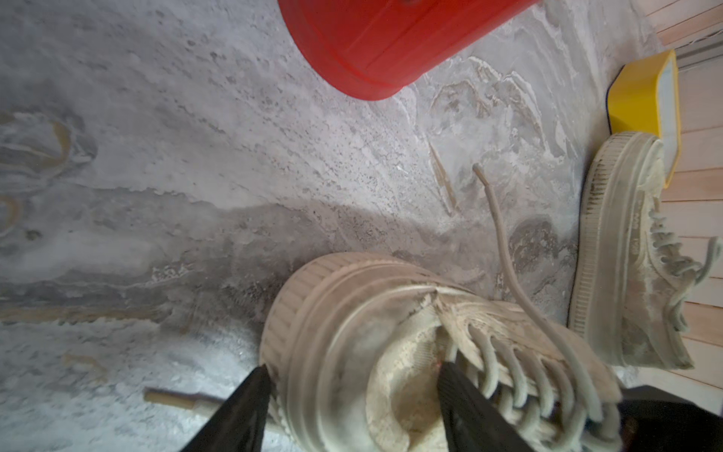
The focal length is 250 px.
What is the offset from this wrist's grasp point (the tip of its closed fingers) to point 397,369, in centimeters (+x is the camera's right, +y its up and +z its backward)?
(1.6, 0.1, -0.1)

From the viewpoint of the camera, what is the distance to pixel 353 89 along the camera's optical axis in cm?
13.1

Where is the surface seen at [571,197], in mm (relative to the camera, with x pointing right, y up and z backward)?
(239, 35, -279)

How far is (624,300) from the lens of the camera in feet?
0.842

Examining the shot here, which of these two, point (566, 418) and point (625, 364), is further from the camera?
point (625, 364)

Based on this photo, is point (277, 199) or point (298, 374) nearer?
point (298, 374)

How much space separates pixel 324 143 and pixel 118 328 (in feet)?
0.368

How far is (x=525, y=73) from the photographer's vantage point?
0.221 metres

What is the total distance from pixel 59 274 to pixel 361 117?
0.139 m

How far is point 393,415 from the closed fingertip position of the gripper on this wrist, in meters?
0.021

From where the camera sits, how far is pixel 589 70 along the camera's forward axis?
28.2 cm

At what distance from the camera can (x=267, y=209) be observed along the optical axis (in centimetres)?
12.0

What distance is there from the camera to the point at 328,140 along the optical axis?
0.436ft

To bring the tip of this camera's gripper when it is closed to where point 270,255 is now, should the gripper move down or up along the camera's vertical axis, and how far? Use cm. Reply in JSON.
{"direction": "up", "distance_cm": 3.9}

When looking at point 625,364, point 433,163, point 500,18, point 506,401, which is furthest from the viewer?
point 625,364

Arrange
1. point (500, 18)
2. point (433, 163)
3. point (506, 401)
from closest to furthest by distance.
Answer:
1. point (500, 18)
2. point (506, 401)
3. point (433, 163)

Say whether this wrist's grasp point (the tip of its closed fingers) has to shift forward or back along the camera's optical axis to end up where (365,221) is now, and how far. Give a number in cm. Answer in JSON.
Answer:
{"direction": "forward", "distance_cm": 5.2}

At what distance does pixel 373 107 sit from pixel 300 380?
0.132 m

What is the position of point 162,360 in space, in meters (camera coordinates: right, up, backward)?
(-0.078, -0.049, -0.103)

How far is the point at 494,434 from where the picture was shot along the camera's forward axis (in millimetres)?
62

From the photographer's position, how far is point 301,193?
12.7 centimetres

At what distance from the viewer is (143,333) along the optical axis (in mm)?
99

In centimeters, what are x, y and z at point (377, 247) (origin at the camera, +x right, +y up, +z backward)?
(1.4, -0.9, -15.3)

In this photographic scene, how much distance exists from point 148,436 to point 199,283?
60mm

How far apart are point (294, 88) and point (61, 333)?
0.127 metres

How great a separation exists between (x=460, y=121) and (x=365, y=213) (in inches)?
4.03
